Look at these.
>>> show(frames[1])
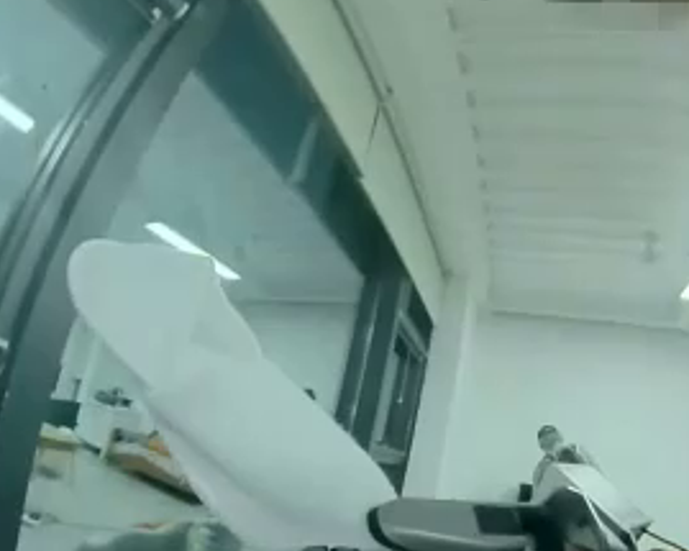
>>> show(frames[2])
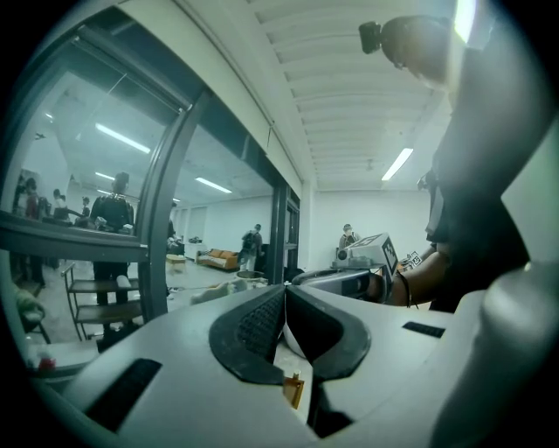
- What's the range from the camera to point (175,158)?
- 0.51 metres
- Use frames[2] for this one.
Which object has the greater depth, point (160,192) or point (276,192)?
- point (276,192)
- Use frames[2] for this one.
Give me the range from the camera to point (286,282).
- 2.14 metres
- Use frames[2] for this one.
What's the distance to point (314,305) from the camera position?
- 0.07 metres
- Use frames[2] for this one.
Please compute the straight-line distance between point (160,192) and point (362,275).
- 0.74 metres
